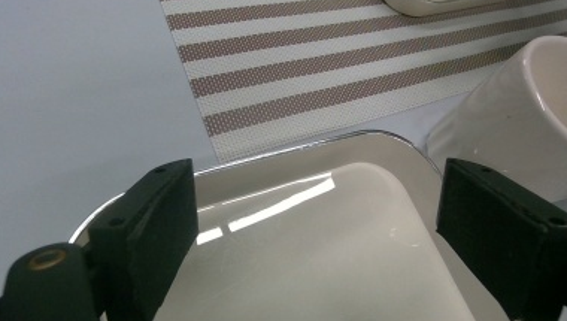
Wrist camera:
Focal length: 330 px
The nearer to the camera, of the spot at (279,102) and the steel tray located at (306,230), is the steel tray located at (306,230).
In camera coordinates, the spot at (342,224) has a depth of 15 centimetres.
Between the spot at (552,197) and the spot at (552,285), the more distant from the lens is the spot at (552,197).
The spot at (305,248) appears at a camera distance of 14 centimetres.
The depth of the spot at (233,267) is 13 centimetres.
